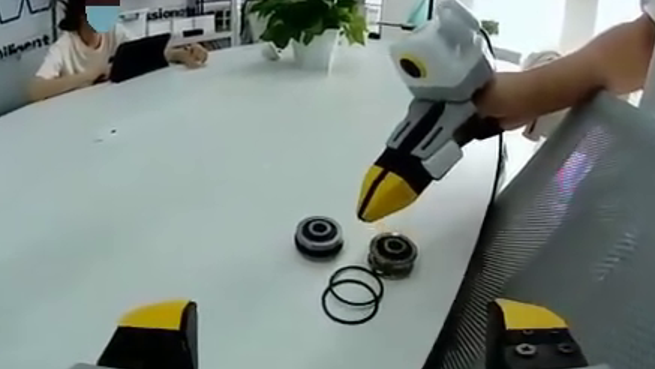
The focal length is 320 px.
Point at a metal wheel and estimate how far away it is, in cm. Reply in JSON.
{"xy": [391, 254], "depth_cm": 25.9}
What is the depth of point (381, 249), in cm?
26.3
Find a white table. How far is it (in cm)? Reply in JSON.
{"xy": [107, 203], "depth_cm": 29.3}
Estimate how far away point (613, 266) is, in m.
0.124
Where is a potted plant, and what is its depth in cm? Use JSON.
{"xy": [306, 14], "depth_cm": 84.6}
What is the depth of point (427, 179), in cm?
26.0
